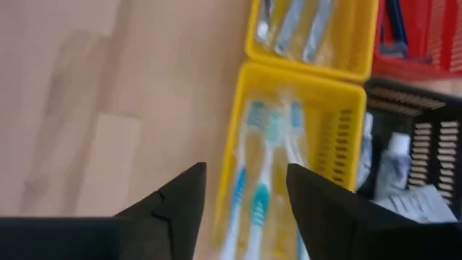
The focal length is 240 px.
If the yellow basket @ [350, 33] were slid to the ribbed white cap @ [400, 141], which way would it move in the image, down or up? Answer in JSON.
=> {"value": "down"}
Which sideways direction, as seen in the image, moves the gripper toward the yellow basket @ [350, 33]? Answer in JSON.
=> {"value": "right"}
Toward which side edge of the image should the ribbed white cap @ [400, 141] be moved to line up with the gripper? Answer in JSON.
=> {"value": "left"}
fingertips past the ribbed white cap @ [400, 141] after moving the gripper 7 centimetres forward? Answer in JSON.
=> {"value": false}
